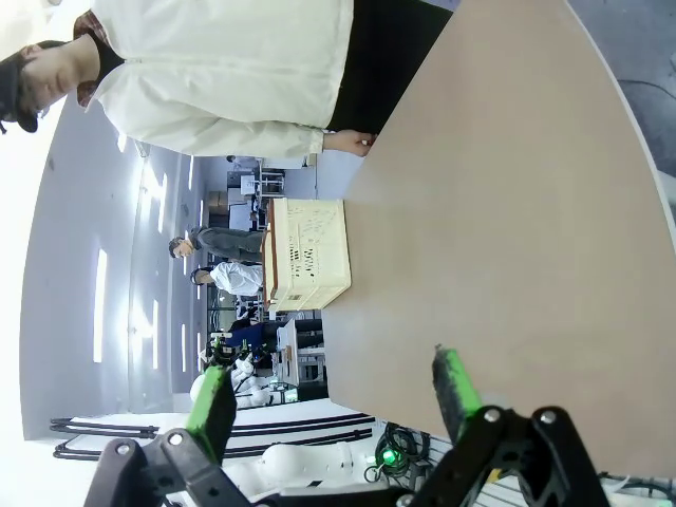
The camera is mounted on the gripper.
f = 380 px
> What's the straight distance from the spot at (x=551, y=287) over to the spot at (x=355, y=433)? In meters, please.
1.612 meters
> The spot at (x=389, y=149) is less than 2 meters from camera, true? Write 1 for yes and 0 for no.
1
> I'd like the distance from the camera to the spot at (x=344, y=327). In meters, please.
1.094 meters
